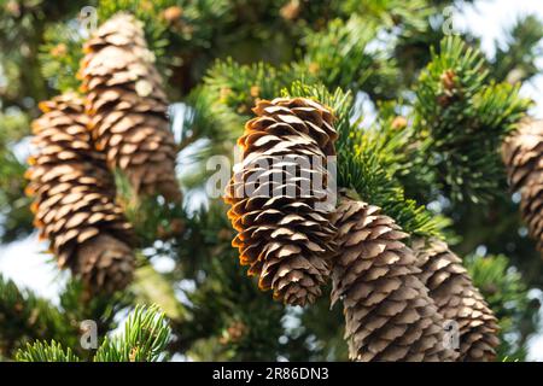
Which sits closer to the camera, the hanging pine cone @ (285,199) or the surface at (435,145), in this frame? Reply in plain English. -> It's the hanging pine cone @ (285,199).
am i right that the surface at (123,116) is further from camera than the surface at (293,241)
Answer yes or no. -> Yes.
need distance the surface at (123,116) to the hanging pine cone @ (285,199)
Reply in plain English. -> Estimated: 172 millimetres.
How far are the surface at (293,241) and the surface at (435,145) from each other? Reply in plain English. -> 163 millimetres or so.
